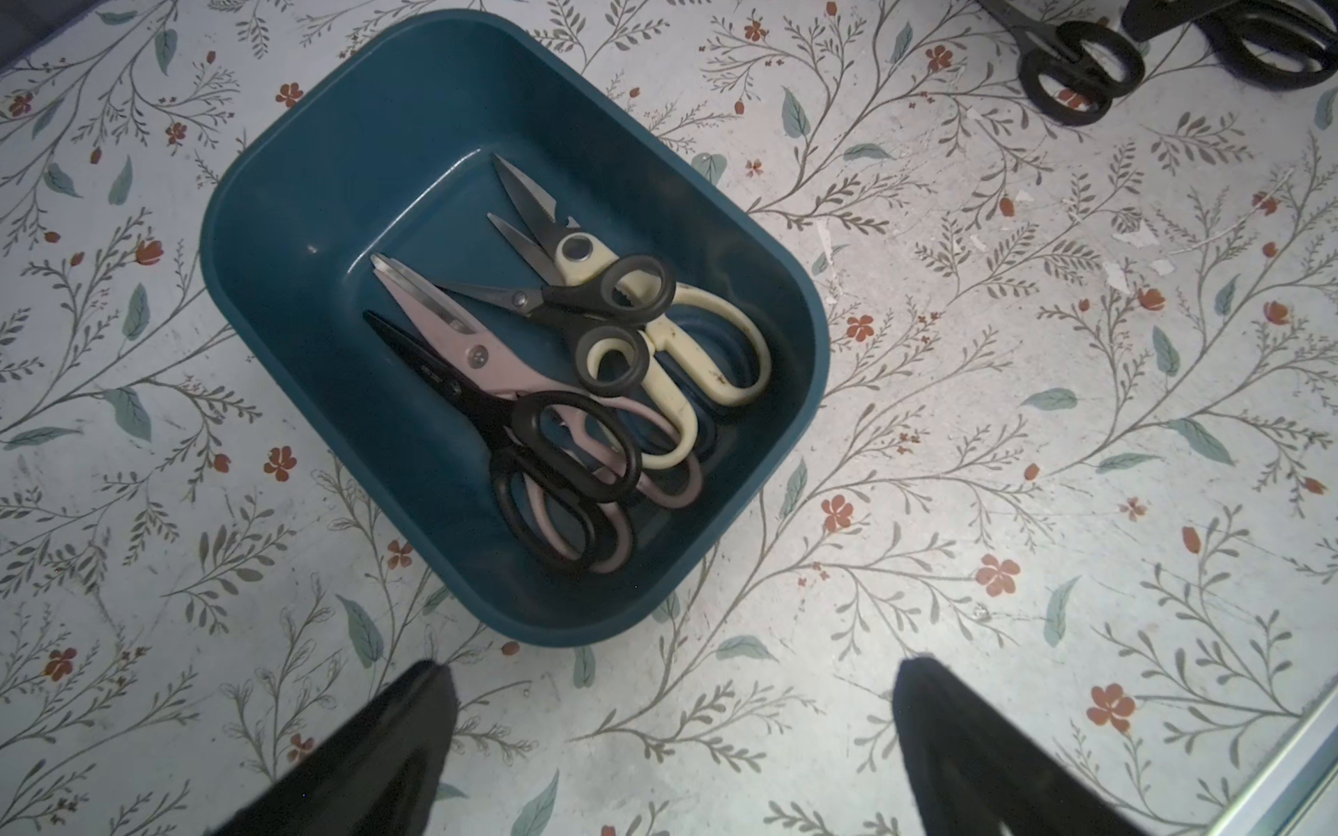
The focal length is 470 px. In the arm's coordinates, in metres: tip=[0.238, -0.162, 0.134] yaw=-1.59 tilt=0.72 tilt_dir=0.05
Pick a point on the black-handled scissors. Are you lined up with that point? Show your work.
Black-handled scissors: pixel (1052, 53)
Going straight down, the gripper lands at: (685, 605)
Gap right in the picture ≈ 0.211 m
Gap up in the picture ≈ 0.274 m
Picture right, in the arm's axes = (cos(yaw), sin(yaw)) = (cos(-1.59), sin(-1.59)) = (-0.019, -1.000)
Picture up, in the arm's axes = (-sin(yaw), cos(yaw)) = (1.000, -0.019)
Move = gap right × picture right + gap up × picture up = 0.211 × (-0.019, -1.000) + 0.274 × (1.000, -0.019) = (0.270, -0.216) m
Target = tip + move = (0.238, -0.162) + (0.270, -0.216) = (0.508, -0.378) m
Distance to move = √(0.270² + (-0.216)²) = 0.346 m
Lined up (within 0.02 m)? 0.346 ≥ 0.02, so no
